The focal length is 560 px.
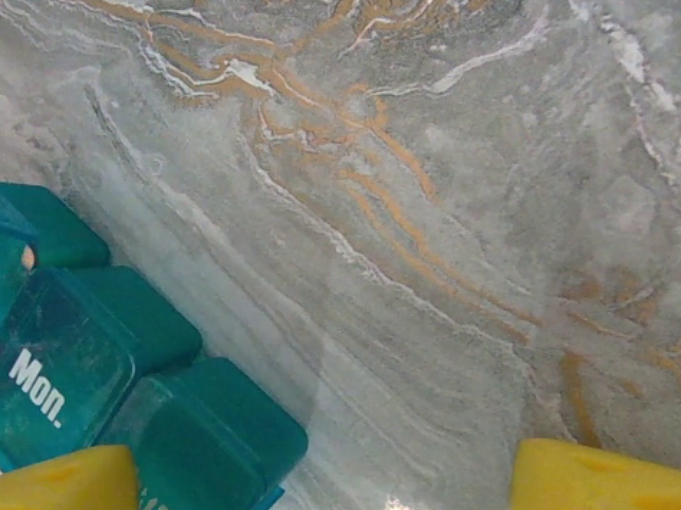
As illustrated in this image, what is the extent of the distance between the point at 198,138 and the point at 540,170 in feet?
0.21

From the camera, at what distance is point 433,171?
0.321ft

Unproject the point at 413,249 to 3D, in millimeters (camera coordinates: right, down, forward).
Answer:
(13, -1, 100)

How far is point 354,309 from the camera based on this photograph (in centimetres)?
10.4

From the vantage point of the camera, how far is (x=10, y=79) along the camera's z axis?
0.421ft

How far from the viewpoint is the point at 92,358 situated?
0.308 feet

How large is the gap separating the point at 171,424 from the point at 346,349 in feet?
0.11

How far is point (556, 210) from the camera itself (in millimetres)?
92

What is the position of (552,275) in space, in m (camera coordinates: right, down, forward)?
(0.035, 0.003, 0.093)

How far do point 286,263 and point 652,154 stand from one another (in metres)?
0.06

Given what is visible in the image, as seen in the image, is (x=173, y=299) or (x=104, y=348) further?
(x=173, y=299)

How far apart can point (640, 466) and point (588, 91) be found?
5.6 cm

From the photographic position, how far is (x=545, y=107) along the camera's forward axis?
0.301 ft

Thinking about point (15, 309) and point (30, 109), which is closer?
point (15, 309)

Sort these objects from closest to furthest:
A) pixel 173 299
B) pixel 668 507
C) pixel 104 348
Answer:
pixel 668 507
pixel 104 348
pixel 173 299

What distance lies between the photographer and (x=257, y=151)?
0.11 m

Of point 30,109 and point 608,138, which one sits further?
point 30,109

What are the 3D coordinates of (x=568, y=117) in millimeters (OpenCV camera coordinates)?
(36, -22, 91)

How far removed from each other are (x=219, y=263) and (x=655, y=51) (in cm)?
8.4

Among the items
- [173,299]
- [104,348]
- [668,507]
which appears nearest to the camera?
[668,507]

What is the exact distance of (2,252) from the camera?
0.10 m

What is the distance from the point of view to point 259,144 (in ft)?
0.35

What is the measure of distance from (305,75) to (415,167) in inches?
1.08
